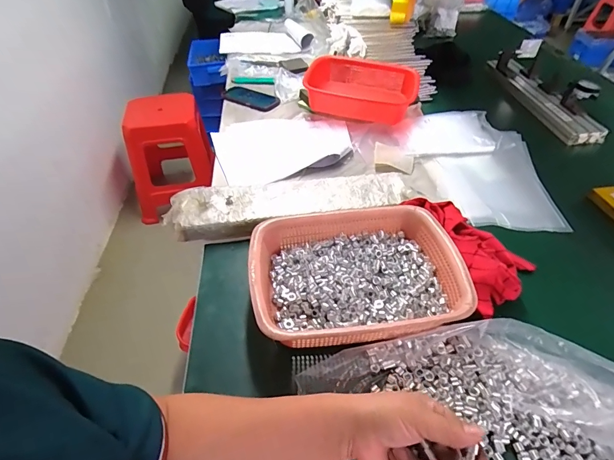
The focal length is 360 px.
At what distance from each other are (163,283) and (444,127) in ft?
4.64

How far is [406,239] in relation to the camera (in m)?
0.61

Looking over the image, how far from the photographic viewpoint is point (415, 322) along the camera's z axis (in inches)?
17.59

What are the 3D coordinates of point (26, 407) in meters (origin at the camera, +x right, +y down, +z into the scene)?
(-0.156, 0.099, 0.199)

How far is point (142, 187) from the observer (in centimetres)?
158.2

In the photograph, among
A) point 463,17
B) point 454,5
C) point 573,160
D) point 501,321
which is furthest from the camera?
point 463,17

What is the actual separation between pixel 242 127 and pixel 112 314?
1.20 m

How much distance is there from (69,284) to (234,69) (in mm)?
1067

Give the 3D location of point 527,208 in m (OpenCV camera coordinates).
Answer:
(0.432, -0.042, 0.710)

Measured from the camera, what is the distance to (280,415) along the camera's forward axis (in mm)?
353

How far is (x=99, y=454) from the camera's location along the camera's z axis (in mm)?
228

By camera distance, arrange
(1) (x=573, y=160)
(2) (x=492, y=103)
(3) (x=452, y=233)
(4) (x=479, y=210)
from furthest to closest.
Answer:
(2) (x=492, y=103) > (1) (x=573, y=160) > (4) (x=479, y=210) > (3) (x=452, y=233)

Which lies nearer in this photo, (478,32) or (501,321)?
(501,321)

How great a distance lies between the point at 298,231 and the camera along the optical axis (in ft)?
1.93

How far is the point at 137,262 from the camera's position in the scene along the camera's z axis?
170.0 centimetres

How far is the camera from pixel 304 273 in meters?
0.56

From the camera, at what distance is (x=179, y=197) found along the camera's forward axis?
653 mm

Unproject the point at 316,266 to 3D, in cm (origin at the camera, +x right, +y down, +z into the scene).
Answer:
(1.5, 5.7, 56.4)

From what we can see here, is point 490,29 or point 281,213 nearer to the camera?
point 281,213

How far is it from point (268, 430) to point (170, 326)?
1.52m

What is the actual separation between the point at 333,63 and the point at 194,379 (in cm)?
89.0

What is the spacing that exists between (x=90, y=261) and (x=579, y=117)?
1717mm

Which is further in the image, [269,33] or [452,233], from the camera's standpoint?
[269,33]
